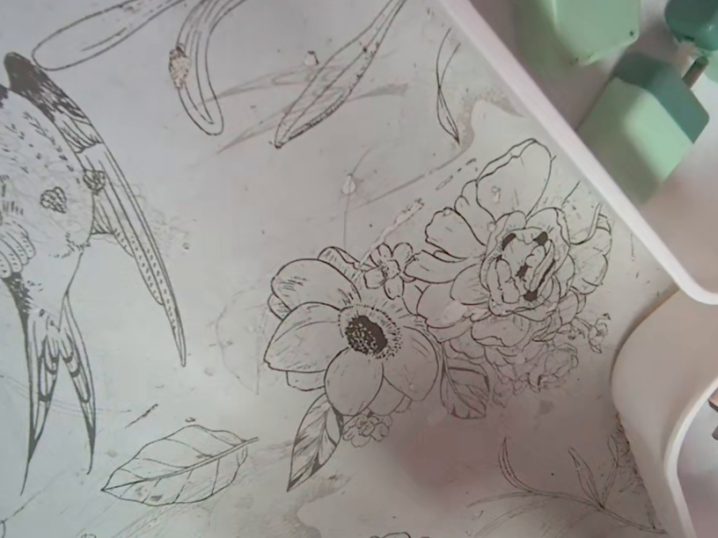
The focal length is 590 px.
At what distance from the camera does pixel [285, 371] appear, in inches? about 10.1 in
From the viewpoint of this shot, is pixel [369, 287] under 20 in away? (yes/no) yes
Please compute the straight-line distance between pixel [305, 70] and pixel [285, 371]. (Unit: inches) about 4.5 in
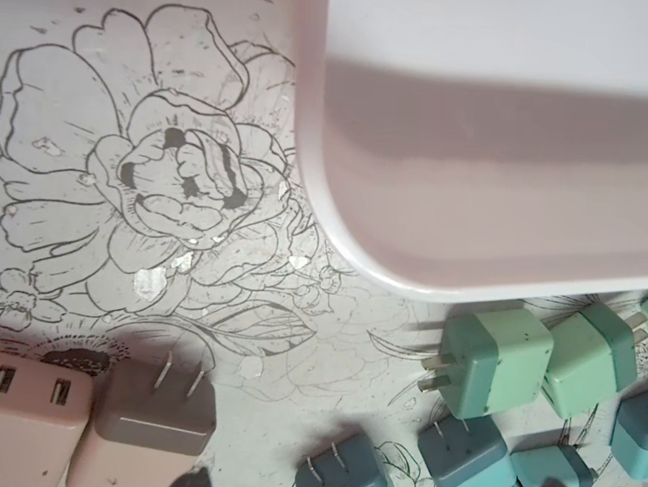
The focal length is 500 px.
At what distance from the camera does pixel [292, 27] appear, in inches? about 6.3 in
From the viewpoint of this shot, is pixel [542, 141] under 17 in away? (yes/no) yes
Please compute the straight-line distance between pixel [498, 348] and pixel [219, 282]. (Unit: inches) about 4.8 in
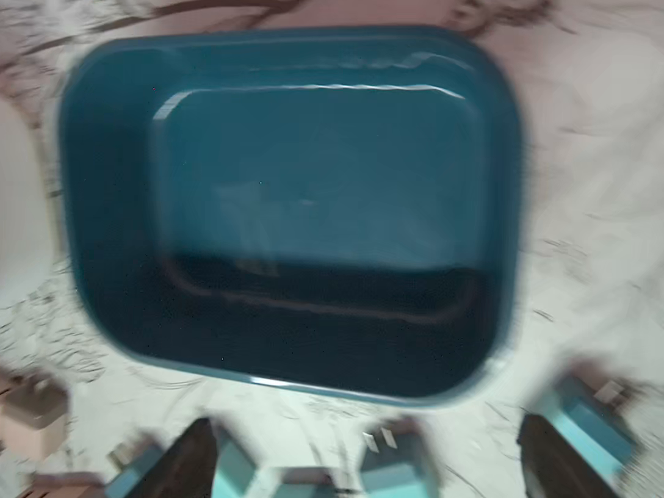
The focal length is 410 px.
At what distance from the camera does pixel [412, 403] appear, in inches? about 7.9 in
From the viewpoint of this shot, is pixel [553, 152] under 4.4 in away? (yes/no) no
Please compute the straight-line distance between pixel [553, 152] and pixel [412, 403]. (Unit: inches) about 5.7 in
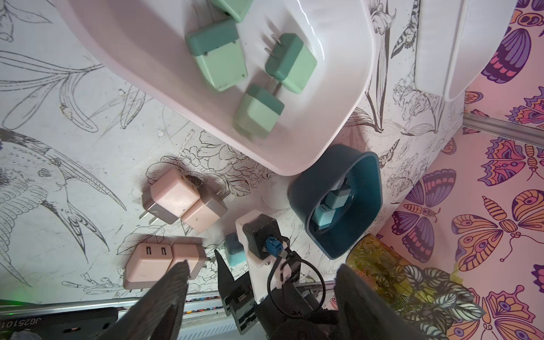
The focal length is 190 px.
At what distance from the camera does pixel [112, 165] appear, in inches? about 7.2 in
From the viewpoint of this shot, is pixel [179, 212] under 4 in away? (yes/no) no
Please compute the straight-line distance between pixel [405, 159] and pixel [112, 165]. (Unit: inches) about 26.4 in
